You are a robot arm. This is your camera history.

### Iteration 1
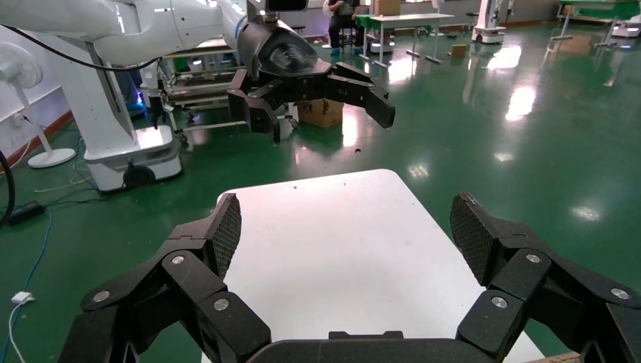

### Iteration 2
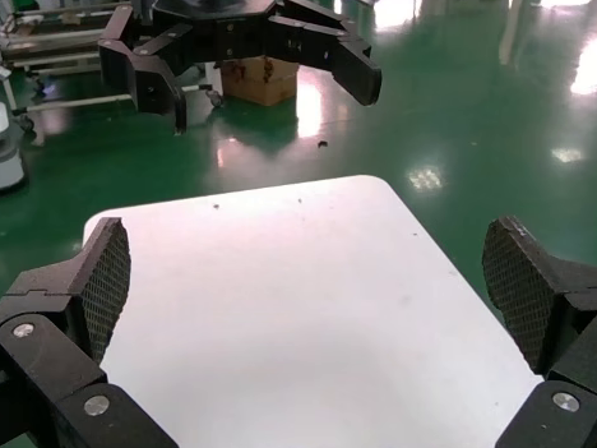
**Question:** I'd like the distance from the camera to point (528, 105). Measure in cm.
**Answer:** 249 centimeters

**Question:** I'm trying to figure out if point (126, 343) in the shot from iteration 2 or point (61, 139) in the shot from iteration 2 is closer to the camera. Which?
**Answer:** point (126, 343) in the shot from iteration 2

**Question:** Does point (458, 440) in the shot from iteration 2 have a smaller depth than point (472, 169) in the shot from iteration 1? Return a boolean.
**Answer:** true

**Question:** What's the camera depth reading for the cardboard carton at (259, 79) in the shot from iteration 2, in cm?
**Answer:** 253 centimeters

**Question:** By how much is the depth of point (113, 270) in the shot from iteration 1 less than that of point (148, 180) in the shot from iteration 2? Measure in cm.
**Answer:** 62 centimeters

